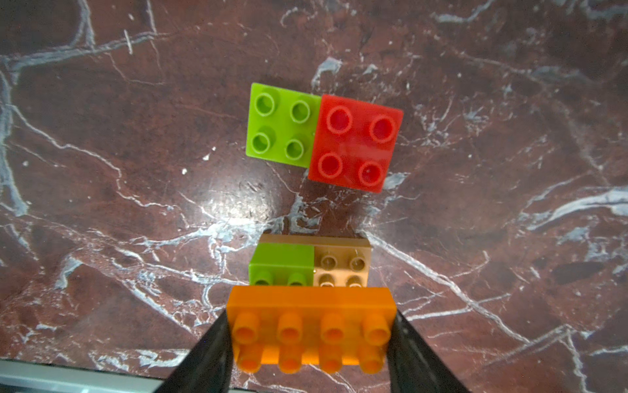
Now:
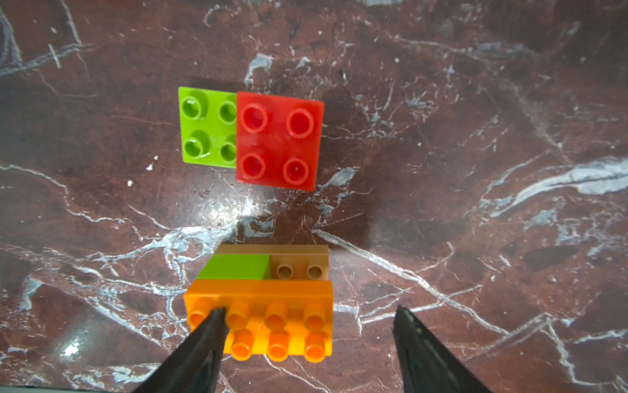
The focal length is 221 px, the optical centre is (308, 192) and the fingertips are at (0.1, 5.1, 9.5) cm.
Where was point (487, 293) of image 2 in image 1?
[514, 302]
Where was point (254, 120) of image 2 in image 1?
[338, 121]
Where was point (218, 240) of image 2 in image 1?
[263, 234]
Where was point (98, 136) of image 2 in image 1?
[160, 123]
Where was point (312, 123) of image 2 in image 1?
[394, 130]
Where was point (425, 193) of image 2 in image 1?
[469, 203]
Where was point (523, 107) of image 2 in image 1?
[571, 129]
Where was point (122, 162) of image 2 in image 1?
[179, 150]
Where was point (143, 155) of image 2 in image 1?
[202, 145]
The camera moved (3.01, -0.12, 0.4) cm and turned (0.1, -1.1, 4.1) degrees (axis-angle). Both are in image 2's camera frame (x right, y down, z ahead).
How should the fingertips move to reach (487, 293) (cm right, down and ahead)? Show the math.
In image 1: (514, 302)
Lens distortion: small
Corrected for the turn = (514, 302) rotated by (-0.1, 1.1, -4.1) degrees = (530, 289)
Disparity in x = 530 - 487 = 43 px
Pixels from centre = 530 - 308 = 222 px
Depth = (focal length × move right - pixels from centre × move ahead) / disparity = (221 × 3.01 - 222 × 0.4) / 43 = (665.21 - 88.8) / 43 = 576.41 / 43 = 13.4 cm
Right of the camera ≈ 10.9 cm
Down from the camera ≈ 5.7 cm
Offset = (right, down, depth) - fingertips = (10.9, 5.7, 13.4) - (0.1, 5.1, 9.5) = (10.8, 0.6, 3.9) cm
Between the fingers? no
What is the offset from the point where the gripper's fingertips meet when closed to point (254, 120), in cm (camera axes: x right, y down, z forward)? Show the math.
In image 1: (338, 121)
Lens distortion: small
Corrected for the turn = (338, 121) rotated by (-0.1, 1.1, -4.1) degrees = (337, 119)
Disparity in x = 337 - 254 = 83 px
Pixels from centre = 337 - 308 = 29 px
Depth = (focal length × move right - pixels from centre × move ahead) / disparity = (221 × 3.01 - 29 × 0.4) / 83 = (665.21 - 11.6) / 83 = 653.61 / 83 = 7.9 cm
Right of the camera ≈ -1.9 cm
Down from the camera ≈ -2.4 cm
Offset = (right, down, depth) - fingertips = (-1.9, -2.4, 7.9) - (0.1, 5.1, 9.5) = (-2.0, -7.5, -1.6) cm
Between the fingers? no
